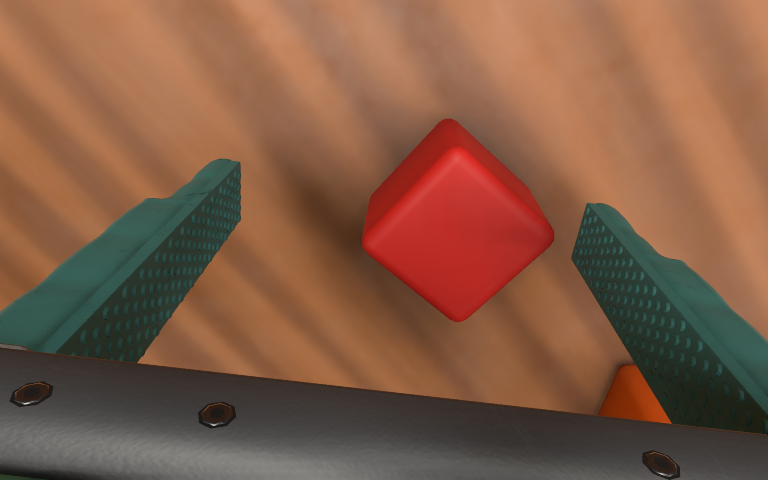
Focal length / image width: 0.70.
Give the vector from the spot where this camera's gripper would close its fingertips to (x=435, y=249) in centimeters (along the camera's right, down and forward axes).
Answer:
(1.1, 1.5, 1.5)

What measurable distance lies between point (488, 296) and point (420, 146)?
2.98 inches

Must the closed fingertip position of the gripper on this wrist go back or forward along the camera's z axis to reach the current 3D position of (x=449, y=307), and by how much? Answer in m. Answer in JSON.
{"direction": "forward", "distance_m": 0.026}

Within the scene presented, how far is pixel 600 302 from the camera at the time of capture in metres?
0.181

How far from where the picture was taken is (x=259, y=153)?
27.1 cm

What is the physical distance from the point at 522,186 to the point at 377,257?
0.078 metres

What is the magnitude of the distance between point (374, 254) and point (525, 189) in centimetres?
7.9

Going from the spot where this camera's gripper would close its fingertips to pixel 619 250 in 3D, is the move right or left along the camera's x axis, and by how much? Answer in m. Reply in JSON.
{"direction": "right", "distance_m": 0.063}

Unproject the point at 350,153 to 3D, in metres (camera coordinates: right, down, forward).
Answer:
(-0.017, -0.043, 0.269)

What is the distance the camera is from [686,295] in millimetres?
141

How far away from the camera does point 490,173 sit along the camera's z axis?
0.697 ft

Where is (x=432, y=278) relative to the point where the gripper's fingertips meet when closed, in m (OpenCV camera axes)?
(0.010, 0.027, 0.021)

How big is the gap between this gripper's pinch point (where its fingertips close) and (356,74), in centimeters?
8.3

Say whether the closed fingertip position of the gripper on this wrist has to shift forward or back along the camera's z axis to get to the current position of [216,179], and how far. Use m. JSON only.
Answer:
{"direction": "back", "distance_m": 0.026}

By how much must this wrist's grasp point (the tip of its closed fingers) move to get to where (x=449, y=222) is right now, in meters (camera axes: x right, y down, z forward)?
(0.016, 0.004, 0.010)

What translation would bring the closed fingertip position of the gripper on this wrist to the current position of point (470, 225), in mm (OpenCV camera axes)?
(25, 5, 10)

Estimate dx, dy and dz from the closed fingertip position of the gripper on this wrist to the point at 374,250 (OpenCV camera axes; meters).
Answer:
(-0.014, 0.015, 0.017)

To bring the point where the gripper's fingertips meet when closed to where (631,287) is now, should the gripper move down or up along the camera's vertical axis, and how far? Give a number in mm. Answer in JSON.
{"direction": "down", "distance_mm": 25}

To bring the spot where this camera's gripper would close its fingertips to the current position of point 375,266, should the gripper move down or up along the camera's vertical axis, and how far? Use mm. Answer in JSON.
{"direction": "down", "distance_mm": 25}

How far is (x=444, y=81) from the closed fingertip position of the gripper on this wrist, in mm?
79
